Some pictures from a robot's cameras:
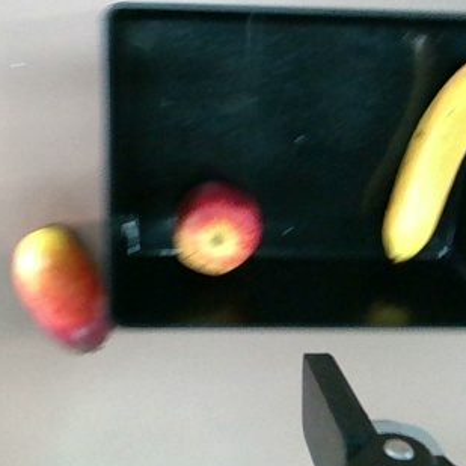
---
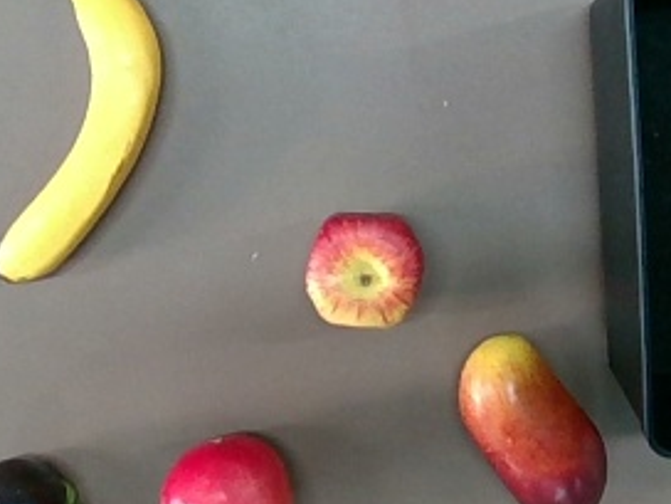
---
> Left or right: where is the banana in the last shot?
Left.
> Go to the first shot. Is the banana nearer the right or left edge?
Right.
